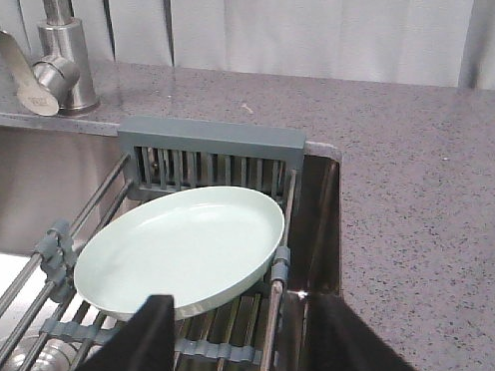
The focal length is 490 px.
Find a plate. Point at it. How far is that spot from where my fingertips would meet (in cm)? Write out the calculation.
Where the fingertips would meet: pixel (248, 327), depth ≈ 12.0 cm
Plate: pixel (198, 245), depth ≈ 44.8 cm
Ahead = object depth - fingertip depth = 44.8 - 12.0 = 32.8 cm
Right of the fingertips ≈ -4.5 cm
Down from the fingertips ≈ 0.8 cm
Total distance = √(ahead² + right² + down²) = √(32.8² + (-4.5)² + 0.8²) = 33.1 cm
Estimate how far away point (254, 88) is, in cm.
61.3
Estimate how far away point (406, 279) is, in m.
0.341
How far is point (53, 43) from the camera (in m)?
0.504
